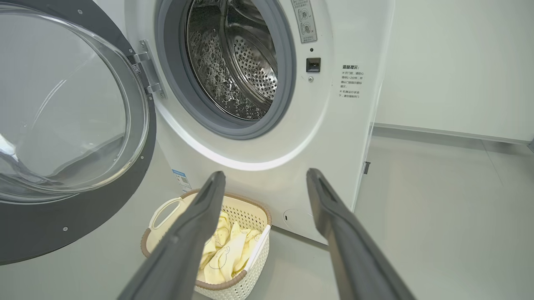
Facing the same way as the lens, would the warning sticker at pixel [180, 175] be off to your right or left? left
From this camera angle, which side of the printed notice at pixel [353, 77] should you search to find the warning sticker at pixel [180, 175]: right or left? left
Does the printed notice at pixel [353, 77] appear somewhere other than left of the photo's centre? yes
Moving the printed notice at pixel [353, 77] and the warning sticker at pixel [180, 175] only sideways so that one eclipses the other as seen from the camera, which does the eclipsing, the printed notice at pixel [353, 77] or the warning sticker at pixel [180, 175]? the printed notice
